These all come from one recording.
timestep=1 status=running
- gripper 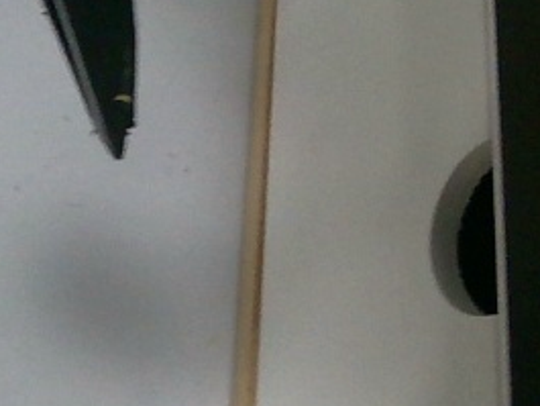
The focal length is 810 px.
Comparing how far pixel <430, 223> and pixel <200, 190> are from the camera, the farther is pixel <200, 190>.
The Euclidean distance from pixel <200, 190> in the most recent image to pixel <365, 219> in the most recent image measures 80 millimeters.
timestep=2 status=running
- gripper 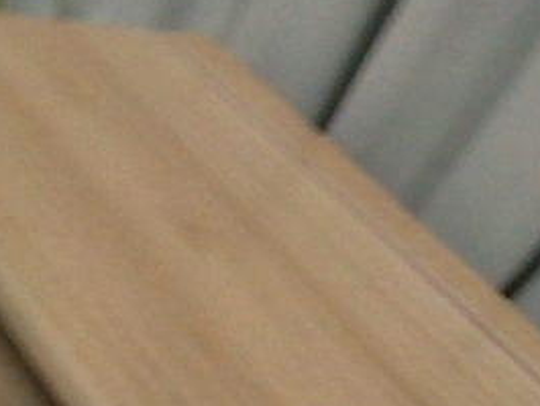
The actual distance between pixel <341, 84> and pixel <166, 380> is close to 315 millimeters.
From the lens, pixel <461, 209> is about 463 millimeters away.
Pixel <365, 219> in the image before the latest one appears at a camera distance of 218 millimeters.
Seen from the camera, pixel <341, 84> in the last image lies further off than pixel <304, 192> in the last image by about 106 millimeters.
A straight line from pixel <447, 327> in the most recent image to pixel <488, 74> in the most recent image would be 153 millimeters long.
